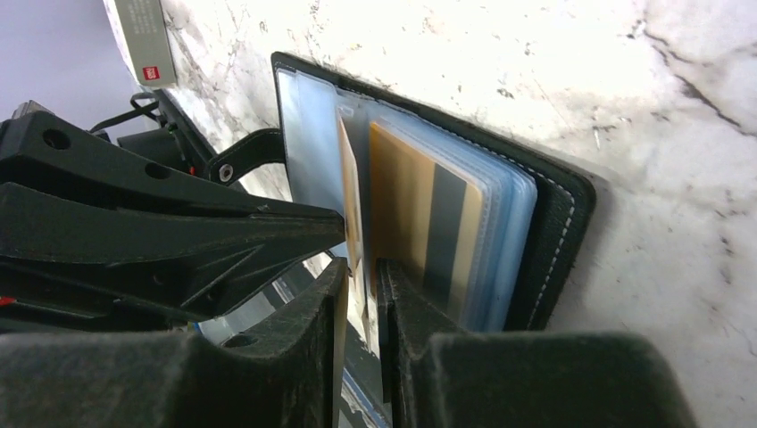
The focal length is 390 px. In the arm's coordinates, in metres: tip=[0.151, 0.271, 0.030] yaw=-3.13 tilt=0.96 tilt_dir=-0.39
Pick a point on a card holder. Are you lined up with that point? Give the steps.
Card holder: pixel (566, 198)
Spot straight below the gripper: (403, 245)
Gap right in the picture ≈ 0.063 m
Gap up in the picture ≈ 0.051 m
Picture right, in the arm's axes = (cos(yaw), sin(yaw)) = (cos(-3.13), sin(-3.13)) = (-1.000, -0.012)
Picture up, in the arm's axes = (-sin(yaw), cos(yaw)) = (0.012, -1.000)
Move = gap right × picture right + gap up × picture up = 0.063 × (-1.000, -0.012) + 0.051 × (0.012, -1.000) = (-0.062, -0.052) m
Target = tip + move = (0.151, 0.271) + (-0.062, -0.052) = (0.089, 0.219) m
Distance to move = √((-0.062)² + (-0.052)²) = 0.081 m
Lined up (within 0.02 m)? 0.081 ≥ 0.02, so no
